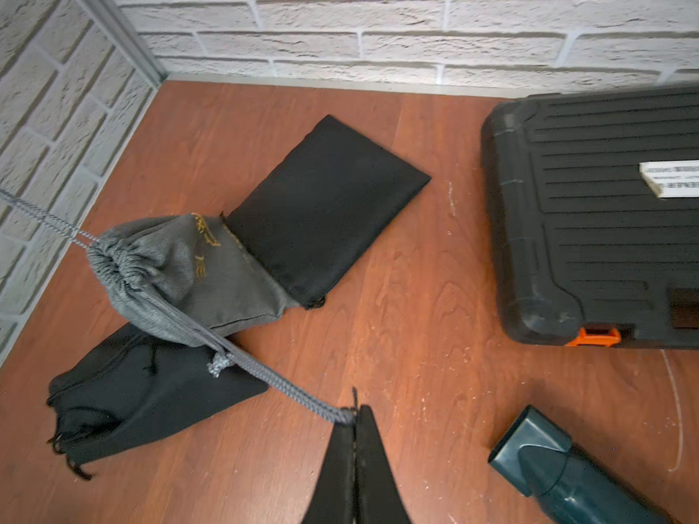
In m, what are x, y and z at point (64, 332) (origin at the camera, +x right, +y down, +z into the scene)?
(-0.420, 0.097, 0.446)

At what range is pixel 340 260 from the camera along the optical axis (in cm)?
39.7

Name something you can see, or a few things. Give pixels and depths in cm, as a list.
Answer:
- desk [405,317]: 37.0 cm

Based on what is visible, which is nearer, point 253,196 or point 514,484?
point 514,484

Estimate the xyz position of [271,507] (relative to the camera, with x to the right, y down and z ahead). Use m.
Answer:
(-0.085, 0.251, 0.328)

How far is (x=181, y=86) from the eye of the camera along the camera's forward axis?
1.947 feet

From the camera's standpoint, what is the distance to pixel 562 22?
379mm

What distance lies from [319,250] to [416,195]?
0.160 m

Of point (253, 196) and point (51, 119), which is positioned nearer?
point (253, 196)

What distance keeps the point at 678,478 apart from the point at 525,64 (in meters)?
0.499

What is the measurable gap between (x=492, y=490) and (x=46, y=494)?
1.733ft

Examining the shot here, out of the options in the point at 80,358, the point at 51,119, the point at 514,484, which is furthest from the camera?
the point at 51,119

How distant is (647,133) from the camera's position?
12.25 inches

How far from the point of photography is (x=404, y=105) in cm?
49.1

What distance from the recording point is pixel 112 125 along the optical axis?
0.617 meters

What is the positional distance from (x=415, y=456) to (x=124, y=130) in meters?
0.779

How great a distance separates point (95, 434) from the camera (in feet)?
1.043

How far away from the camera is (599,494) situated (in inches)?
9.36
